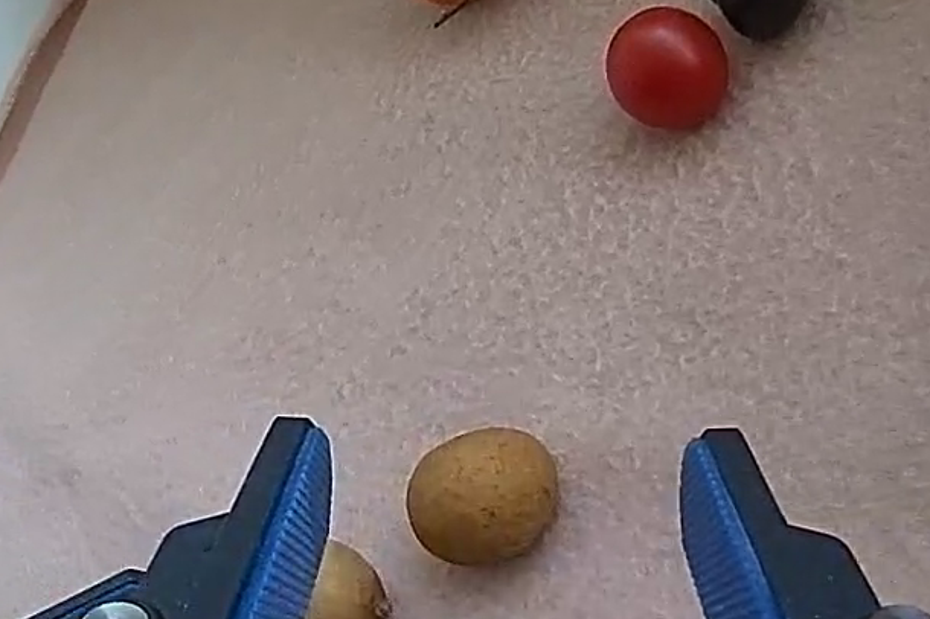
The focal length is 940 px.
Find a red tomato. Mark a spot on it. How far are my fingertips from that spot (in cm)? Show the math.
Where the fingertips would meet: at (501, 467), depth ≈ 12.9 cm
Red tomato: at (670, 69), depth ≈ 18.0 cm
Forward = object depth - fingertip depth = 18.0 - 12.9 = 5.1 cm
Right of the fingertips ≈ 3.3 cm
Down from the fingertips ≈ -6.4 cm
Distance = √(forward² + right² + down²) = √(5.1² + 3.3² + (-6.4)²) = 8.8 cm
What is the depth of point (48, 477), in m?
0.263
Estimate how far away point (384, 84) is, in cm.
25.5
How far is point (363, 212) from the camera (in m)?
0.236
